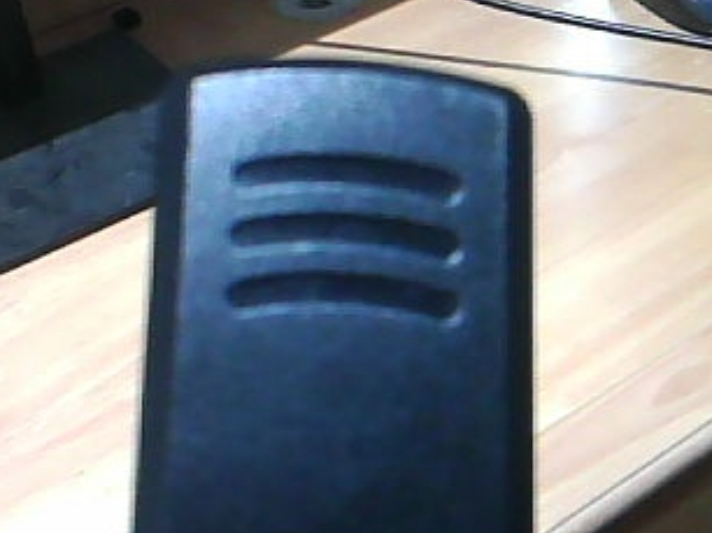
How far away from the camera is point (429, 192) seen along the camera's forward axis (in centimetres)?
9.9

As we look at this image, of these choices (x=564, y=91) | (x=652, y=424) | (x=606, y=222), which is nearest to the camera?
(x=652, y=424)

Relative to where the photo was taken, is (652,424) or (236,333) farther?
(652,424)

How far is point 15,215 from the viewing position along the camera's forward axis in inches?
24.52

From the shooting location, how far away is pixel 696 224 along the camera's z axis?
0.590m

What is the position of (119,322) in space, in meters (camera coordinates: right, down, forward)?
(-0.117, 0.028, 0.560)

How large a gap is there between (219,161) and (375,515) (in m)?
0.033

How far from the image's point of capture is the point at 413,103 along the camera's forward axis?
10.1 centimetres

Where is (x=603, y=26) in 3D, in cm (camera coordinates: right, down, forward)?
(15.6, -15.1, 73.6)

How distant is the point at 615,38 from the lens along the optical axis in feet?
2.402

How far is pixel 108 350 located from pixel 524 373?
18.49 inches

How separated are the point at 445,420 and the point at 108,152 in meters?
0.592

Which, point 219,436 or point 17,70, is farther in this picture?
point 17,70

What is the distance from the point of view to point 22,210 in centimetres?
62.4

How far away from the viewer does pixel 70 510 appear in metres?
0.473

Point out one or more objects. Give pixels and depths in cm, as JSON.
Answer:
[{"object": "stapler", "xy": [333, 445], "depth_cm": 9.2}]

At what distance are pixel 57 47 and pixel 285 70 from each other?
0.703 m

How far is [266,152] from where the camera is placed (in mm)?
99
